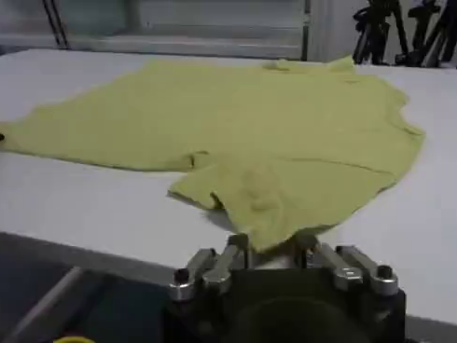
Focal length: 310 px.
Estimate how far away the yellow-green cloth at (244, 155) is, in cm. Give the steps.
Physical size ≈ 42.9 cm
Endpoints: (35, 155), (415, 155)
Apparent size = 415 - 35 = 380 px
Depth = focal length * physical size / apparent size = 310 * 42.9 / 380 = 35.0 cm
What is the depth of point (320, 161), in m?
0.322
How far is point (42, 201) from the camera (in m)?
0.280
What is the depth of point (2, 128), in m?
0.408
